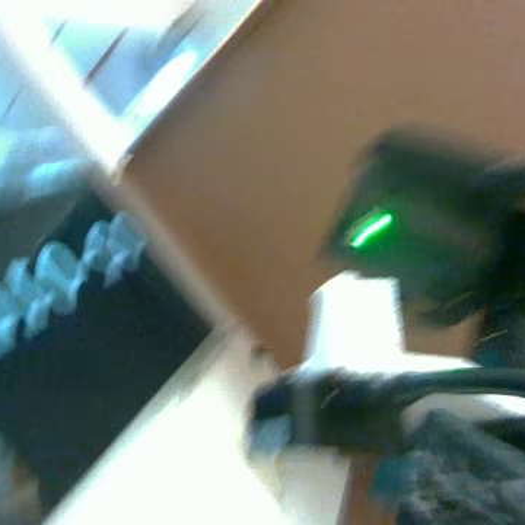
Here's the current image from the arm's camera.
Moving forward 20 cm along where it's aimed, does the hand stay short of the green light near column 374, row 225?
Nope
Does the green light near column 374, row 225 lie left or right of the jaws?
Right
